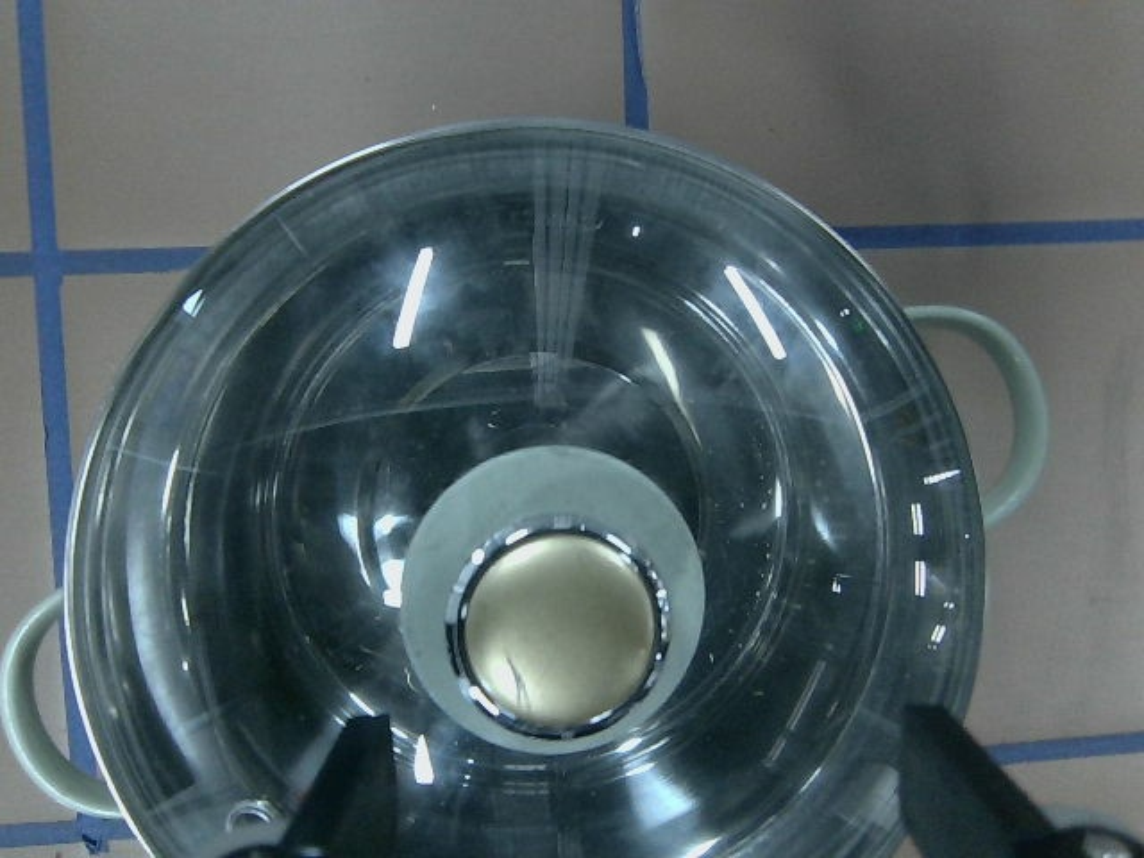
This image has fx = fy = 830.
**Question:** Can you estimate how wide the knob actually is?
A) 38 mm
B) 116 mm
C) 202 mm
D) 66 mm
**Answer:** A)

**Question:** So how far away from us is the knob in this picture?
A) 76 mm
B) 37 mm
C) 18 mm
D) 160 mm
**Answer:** D)

